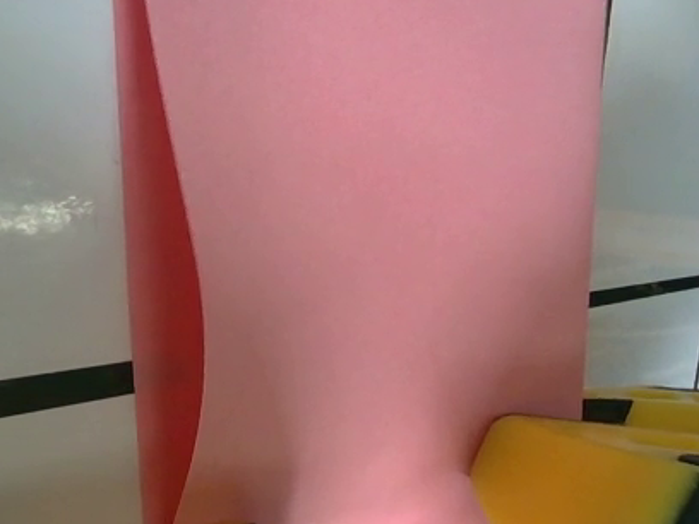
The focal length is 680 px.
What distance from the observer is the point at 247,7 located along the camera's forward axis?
0.272ft

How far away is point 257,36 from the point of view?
3.33 inches

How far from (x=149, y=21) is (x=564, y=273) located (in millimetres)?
102

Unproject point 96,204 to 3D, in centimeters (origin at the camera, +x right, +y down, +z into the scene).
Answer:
(-2.7, -0.6, 7.1)

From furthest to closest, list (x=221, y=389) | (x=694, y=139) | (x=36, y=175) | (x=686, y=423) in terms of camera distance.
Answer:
(x=694, y=139) > (x=686, y=423) > (x=221, y=389) > (x=36, y=175)

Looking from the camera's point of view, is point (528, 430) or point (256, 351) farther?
point (528, 430)

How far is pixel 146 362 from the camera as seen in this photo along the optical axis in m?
0.077

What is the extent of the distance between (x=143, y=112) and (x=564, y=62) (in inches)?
3.72

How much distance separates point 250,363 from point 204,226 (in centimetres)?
2.0

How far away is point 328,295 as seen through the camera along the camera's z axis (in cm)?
9.9

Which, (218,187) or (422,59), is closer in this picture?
(218,187)

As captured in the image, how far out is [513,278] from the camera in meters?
0.133

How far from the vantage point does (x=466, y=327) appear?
0.125m

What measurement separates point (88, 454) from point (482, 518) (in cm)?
9.2

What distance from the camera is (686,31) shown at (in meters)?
0.188

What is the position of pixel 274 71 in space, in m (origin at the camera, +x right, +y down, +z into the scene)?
(-0.010, -0.024, 0.087)

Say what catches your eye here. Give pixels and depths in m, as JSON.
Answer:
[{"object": "sheet", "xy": [376, 238], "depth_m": 0.105}]

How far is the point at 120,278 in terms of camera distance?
0.074 m
